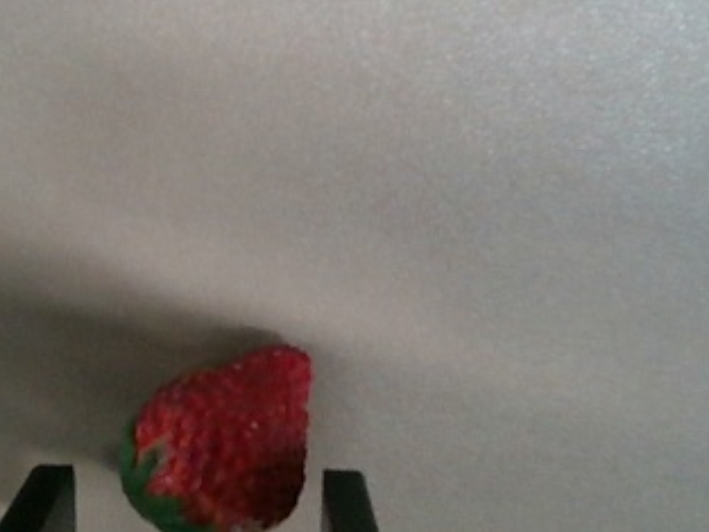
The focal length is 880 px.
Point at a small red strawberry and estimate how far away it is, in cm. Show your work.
Pixel: (211, 458)
Endpoints: (126, 489), (306, 427)
Span in the image = sqrt((306 - 126)**2 + (489 - 427)**2) = 190 px
Real span ~ 3.3 cm
Depth = focal length * real span / span in the image = 880 * 3.3 / 190 = 15.3 cm
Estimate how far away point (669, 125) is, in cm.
15.5
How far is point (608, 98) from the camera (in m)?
0.152
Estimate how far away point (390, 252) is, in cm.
15.9
